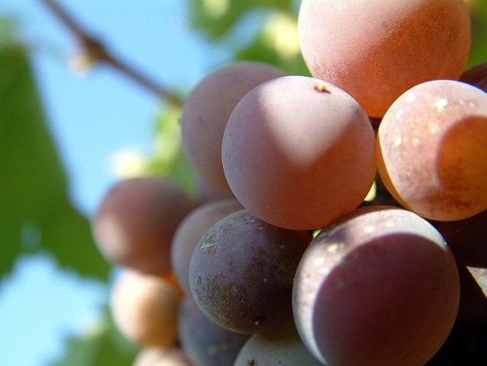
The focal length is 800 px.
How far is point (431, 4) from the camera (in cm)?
8.8
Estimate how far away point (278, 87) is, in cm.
8.5
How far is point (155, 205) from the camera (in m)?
0.123
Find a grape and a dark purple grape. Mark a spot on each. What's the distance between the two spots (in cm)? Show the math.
Grape: at (299, 153), depth ≈ 8.2 cm
Dark purple grape: at (246, 272), depth ≈ 8.7 cm
Offset across the image ≈ 1.4 cm
Depth offset = 8.7 − 8.2 = 0.5 cm
Distance = √(offset across the image² + depth offset²) = √(1.4² + 0.5²) = 1.5 cm
